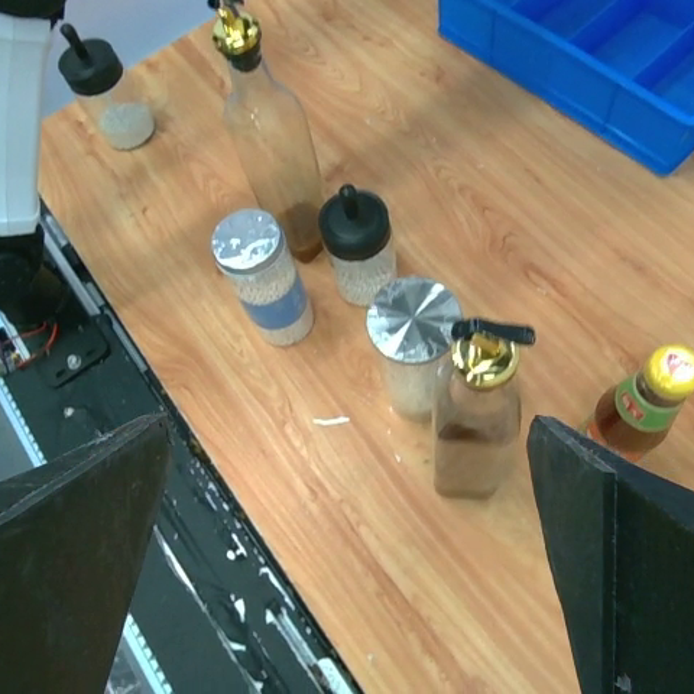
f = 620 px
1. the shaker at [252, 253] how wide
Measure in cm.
It measures about 5.4 cm.
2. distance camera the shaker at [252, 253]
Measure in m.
I'd estimate 0.487 m.
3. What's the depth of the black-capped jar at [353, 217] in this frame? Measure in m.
Somewhere near 0.533 m.
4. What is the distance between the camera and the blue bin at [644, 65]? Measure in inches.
25.5 in, roughly.
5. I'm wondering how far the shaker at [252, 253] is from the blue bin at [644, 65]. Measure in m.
0.468 m
